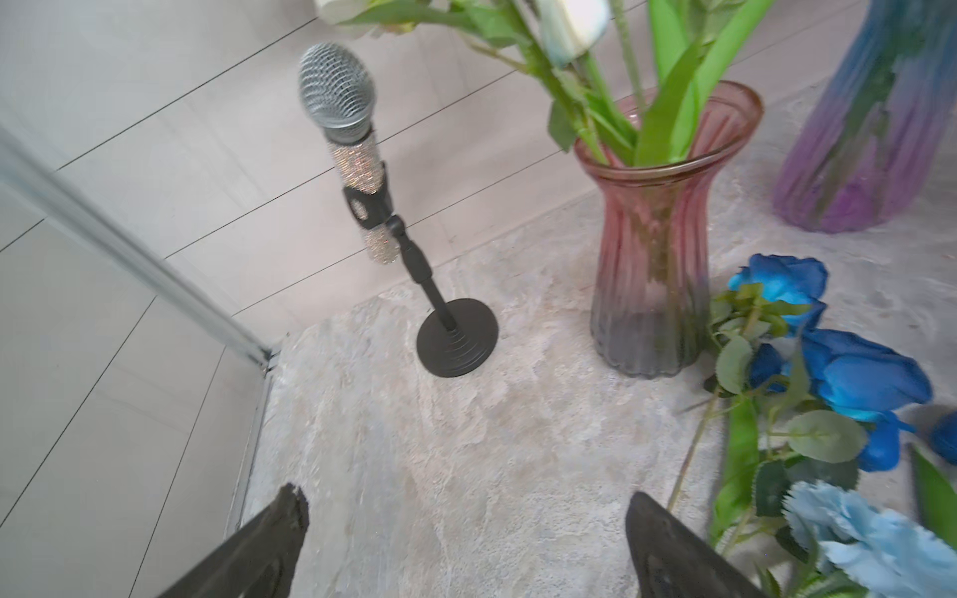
Compared with the fingertips, the pink vase @ (653, 243) sits off to the side by 132 millimetres to the right.
Counting only the direction the gripper points, the pink vase @ (653, 243) is ahead of the jaw tips by 170 millimetres.
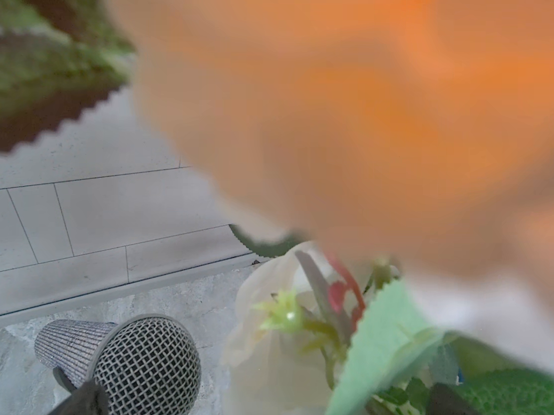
Compared with the fingertips, the microphone @ (147, 378) sits off to the side by 52 millimetres to the left.
Counting only the direction the gripper points, the microphone @ (147, 378) is ahead of the jaw tips by 34 millimetres.
